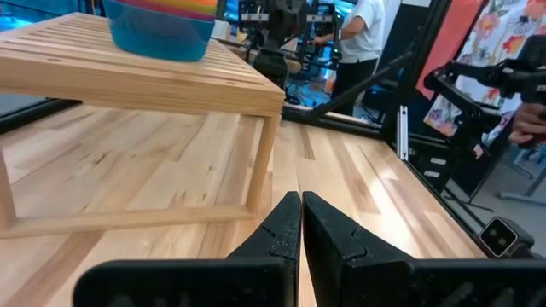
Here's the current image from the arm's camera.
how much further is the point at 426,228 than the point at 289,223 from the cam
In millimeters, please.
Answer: 378
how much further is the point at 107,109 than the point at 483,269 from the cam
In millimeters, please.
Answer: 559
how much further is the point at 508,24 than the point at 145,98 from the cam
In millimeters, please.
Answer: 2474
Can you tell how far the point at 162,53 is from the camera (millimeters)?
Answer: 303
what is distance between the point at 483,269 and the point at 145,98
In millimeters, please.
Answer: 265
